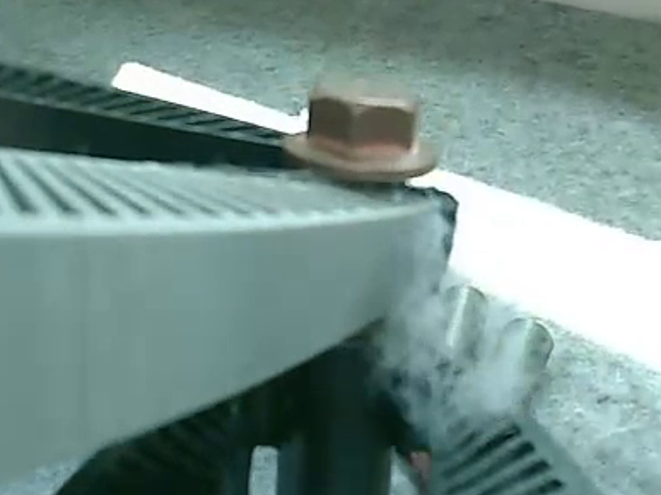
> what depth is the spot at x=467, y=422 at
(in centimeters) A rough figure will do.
The spot at x=467, y=422 sits about 10 centimeters away.
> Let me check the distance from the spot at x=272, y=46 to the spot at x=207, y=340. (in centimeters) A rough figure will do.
Just about 42 centimeters.
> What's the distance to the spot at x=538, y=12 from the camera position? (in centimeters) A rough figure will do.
That's 47 centimeters.
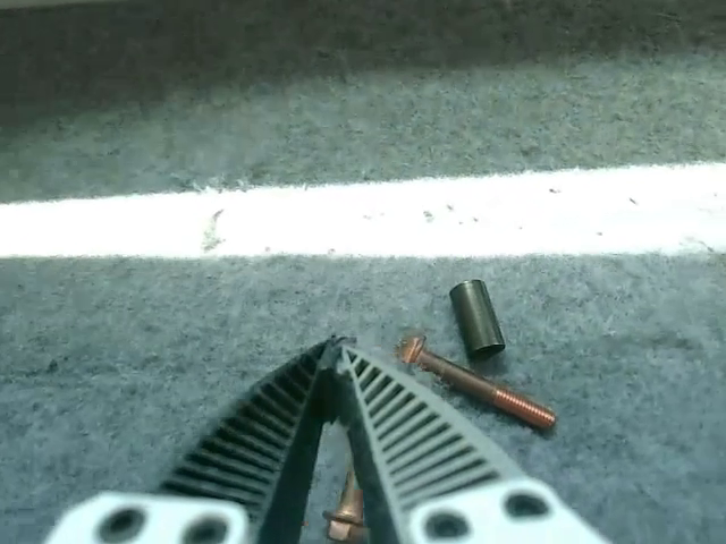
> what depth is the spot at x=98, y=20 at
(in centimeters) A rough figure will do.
The spot at x=98, y=20 sits about 38 centimeters away.
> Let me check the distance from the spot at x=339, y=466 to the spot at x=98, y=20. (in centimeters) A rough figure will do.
Just about 36 centimeters.
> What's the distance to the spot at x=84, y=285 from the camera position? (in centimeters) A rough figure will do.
That's 27 centimeters.
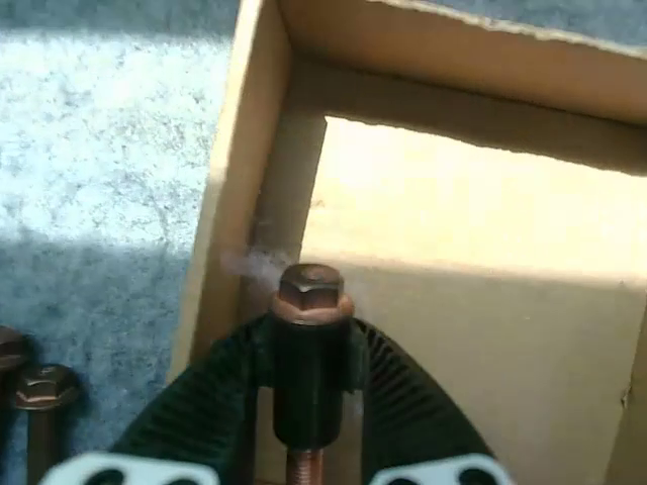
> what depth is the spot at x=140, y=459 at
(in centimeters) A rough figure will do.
The spot at x=140, y=459 sits about 8 centimeters away.
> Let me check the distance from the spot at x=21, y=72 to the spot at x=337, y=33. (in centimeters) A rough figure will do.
Just about 11 centimeters.
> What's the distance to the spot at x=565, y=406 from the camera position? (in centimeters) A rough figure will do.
That's 16 centimeters.
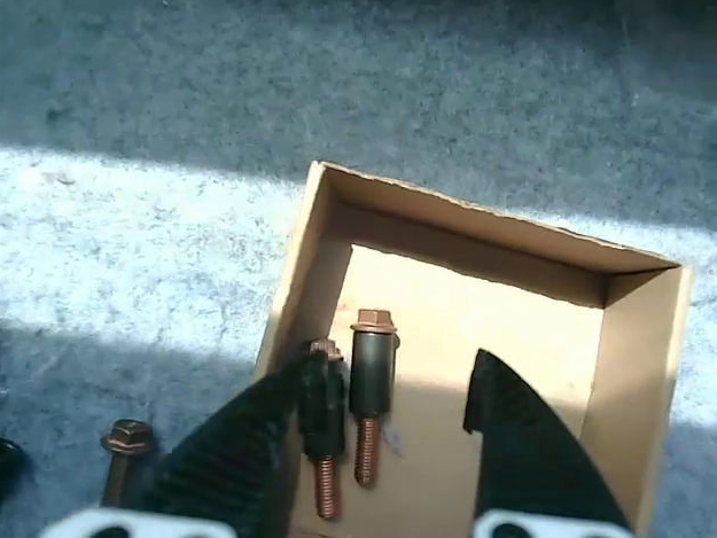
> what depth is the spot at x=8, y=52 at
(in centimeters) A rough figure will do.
The spot at x=8, y=52 sits about 24 centimeters away.
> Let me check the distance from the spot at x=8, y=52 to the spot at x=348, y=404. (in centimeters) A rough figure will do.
Just about 22 centimeters.
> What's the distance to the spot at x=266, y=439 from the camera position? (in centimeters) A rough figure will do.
That's 9 centimeters.
